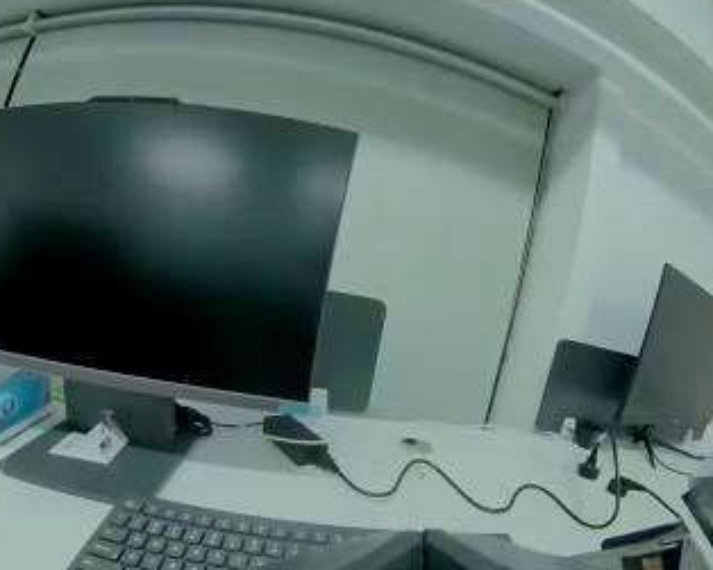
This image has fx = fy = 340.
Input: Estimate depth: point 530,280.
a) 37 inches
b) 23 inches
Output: a)
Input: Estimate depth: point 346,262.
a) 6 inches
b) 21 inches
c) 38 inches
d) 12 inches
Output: c)
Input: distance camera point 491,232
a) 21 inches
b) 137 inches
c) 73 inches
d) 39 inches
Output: d)
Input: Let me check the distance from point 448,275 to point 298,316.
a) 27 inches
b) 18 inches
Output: a)
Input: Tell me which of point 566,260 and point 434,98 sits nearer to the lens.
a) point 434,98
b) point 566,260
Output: b)
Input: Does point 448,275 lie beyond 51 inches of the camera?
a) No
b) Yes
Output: a)
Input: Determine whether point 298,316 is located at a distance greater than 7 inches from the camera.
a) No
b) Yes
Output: b)
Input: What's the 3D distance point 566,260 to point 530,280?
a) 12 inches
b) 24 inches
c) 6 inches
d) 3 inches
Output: c)
